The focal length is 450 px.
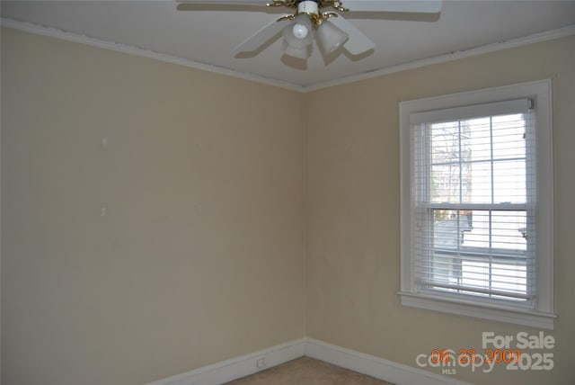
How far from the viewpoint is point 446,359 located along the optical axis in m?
3.37

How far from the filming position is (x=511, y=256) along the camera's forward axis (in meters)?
3.05

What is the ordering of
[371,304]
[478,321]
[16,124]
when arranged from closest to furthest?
[16,124] < [478,321] < [371,304]

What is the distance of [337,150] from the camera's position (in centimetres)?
414

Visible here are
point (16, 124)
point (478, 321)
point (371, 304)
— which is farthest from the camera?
point (371, 304)

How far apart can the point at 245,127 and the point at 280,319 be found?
70.5 inches

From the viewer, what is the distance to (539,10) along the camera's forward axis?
259cm

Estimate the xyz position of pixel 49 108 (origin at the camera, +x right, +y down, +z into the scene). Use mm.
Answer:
(-1494, -528, 2826)

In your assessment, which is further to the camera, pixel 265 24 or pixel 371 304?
pixel 371 304

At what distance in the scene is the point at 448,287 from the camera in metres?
3.36

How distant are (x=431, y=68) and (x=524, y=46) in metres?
0.67

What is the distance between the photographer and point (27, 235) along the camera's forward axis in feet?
8.93

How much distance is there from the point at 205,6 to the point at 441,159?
2034 mm

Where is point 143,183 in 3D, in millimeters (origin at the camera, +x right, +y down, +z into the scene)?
(-1043, -68, 3252)

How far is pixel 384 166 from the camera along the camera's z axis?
12.4ft

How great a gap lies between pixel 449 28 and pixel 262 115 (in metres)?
1.77

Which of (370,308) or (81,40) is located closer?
(81,40)

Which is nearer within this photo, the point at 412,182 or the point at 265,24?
the point at 265,24

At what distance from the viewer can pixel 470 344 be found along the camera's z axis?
10.7ft

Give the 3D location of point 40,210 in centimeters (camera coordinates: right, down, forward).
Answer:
(-152, 11, 278)

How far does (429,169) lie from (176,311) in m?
2.24

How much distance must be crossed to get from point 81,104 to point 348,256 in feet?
8.08

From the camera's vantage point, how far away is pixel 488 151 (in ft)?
10.4
